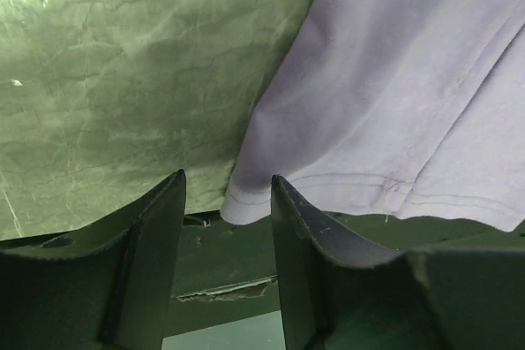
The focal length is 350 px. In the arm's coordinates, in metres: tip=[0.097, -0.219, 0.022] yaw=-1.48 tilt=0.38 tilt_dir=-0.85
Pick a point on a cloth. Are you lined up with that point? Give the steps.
Cloth: at (390, 110)
Where the gripper would land: (218, 158)
Offset right in the picture ≈ 0.085 m
Offset up in the picture ≈ 0.014 m
Picture right, in the arm's axes = (cos(yaw), sin(yaw)) = (cos(-1.48), sin(-1.48)) = (0.091, -0.996)
Picture up, in the arm's axes = (-sin(yaw), cos(yaw)) = (0.996, 0.091)
Move = offset right × picture right + offset up × picture up = 0.085 × (0.091, -0.996) + 0.014 × (0.996, 0.091) = (0.022, -0.083) m
Goal = tip + move = (0.097, -0.219) + (0.022, -0.083) = (0.119, -0.302) m
Distance to move = √(0.022² + (-0.083)²) = 0.086 m
Lined up (within 0.02 m)? 0.086 ≥ 0.02, so no
